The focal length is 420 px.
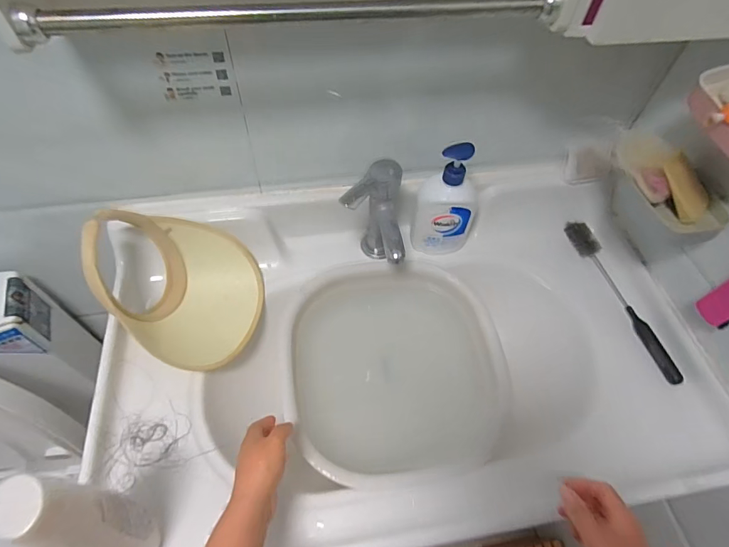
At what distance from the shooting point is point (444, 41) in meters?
0.533

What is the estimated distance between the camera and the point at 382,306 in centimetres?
65.5

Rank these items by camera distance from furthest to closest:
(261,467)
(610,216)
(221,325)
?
(610,216)
(221,325)
(261,467)

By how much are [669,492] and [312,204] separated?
2.013ft

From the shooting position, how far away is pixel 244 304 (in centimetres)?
63.9

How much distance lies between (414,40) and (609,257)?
452 millimetres

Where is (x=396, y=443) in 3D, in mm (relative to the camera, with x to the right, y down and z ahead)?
(44, 237, 584)

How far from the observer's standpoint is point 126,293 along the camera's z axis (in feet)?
1.996

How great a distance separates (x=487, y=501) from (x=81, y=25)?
0.646 m

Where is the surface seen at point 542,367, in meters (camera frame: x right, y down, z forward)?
(0.278, 0.146, 0.656)

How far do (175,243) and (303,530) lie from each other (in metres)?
0.414

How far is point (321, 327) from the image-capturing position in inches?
24.94

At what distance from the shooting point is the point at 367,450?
0.579 m

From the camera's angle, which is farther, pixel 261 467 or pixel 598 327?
pixel 598 327

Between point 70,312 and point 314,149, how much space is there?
56.9 centimetres

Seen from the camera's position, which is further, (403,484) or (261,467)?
(403,484)

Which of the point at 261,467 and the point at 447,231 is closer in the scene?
the point at 261,467

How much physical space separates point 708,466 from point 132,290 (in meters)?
0.805

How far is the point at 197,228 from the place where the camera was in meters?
0.605

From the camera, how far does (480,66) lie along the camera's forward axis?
568 millimetres

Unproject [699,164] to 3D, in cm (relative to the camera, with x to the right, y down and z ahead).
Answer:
(42.8, -14.0, 53.8)

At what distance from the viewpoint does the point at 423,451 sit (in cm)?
57.4

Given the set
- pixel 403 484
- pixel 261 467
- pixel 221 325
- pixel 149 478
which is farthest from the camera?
pixel 221 325
